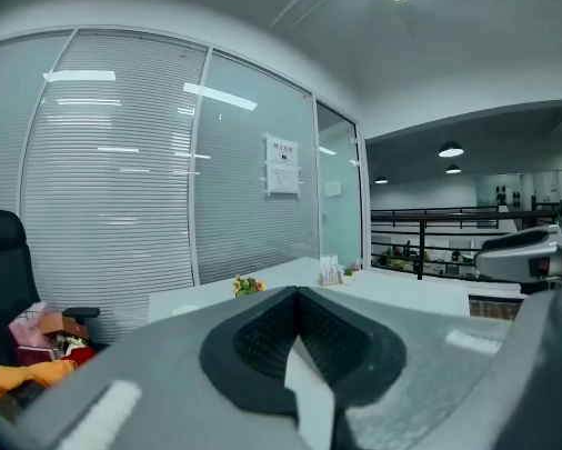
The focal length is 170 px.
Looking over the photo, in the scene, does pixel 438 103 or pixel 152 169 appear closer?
pixel 152 169

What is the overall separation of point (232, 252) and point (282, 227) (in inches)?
16.56

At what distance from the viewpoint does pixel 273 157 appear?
119.6cm

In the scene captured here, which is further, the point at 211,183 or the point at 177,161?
the point at 211,183

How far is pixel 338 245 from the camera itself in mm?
1786

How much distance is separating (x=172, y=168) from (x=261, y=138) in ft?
2.11

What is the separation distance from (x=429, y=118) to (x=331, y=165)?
1.35 metres

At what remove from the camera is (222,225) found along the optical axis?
103.6cm

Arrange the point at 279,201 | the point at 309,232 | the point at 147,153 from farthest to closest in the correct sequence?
1. the point at 309,232
2. the point at 279,201
3. the point at 147,153

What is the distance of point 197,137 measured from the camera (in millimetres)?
889

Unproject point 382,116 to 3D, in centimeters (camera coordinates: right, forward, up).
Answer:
(133.7, 170.4, 142.7)

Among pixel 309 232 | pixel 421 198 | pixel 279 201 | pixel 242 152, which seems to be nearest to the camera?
pixel 242 152

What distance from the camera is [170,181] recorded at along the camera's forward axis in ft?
2.74

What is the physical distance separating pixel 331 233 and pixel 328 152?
2.838 ft

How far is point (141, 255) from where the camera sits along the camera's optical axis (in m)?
0.77

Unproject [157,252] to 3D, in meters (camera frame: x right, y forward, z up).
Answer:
(-0.678, 0.822, -0.164)

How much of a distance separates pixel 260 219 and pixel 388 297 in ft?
2.94

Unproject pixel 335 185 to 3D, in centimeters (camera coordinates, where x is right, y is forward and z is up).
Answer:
(59.5, 171.5, 42.9)

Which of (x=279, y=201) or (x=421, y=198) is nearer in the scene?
(x=279, y=201)

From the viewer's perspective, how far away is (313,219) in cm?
147.3

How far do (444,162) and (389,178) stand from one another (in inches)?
75.12

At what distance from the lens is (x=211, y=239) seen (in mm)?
1003

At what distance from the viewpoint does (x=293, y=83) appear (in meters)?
1.23
